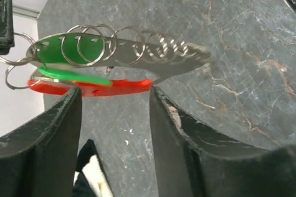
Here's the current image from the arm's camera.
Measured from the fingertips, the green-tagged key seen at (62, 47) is 3.9cm away.
